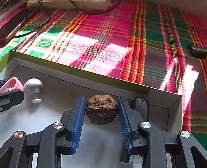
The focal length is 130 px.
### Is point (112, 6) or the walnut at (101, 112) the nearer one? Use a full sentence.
Out of point (112, 6) and the walnut at (101, 112), closest to the camera is the walnut at (101, 112).

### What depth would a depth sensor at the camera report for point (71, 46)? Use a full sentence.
The range from the camera to point (71, 46) is 8.4 inches.

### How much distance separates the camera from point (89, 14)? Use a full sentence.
The depth of point (89, 14) is 10.9 inches.

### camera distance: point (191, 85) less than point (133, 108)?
No.

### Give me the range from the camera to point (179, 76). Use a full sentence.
From the look of it, point (179, 76) is 7.1 inches from the camera.

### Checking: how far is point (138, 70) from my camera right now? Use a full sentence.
The z-distance from the camera to point (138, 70) is 7.4 inches.

